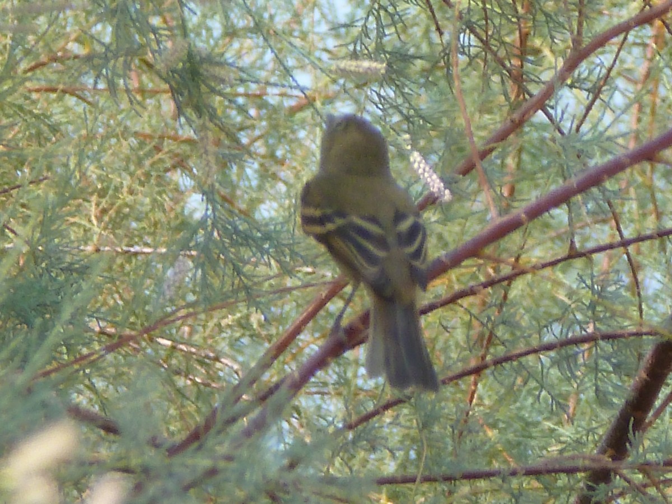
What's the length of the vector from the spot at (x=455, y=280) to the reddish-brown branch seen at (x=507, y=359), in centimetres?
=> roughly 19.0 cm
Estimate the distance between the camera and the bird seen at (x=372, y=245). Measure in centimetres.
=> roughly 66.8 cm
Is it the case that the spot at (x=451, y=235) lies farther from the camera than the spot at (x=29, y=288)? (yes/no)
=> yes
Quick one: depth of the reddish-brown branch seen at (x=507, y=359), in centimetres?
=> roughly 53.3 cm
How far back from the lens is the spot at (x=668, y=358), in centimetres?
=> roughly 55.3 cm
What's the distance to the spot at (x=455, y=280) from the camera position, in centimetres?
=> roughly 72.0 cm
